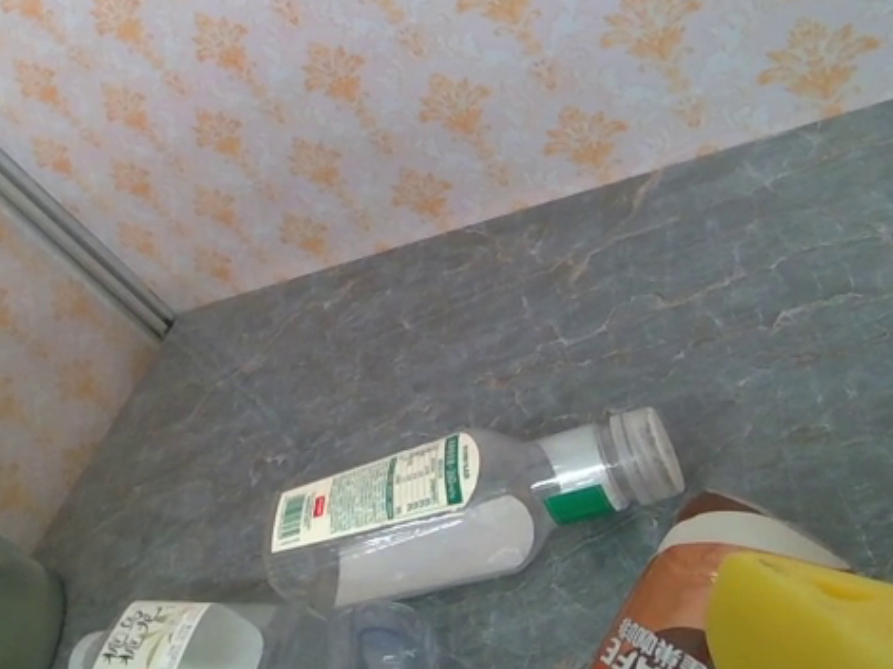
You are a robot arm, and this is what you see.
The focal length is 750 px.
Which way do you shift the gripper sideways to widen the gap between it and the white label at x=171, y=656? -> right
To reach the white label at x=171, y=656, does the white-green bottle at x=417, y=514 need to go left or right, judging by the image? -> left
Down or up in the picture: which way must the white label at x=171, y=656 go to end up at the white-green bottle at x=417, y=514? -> up
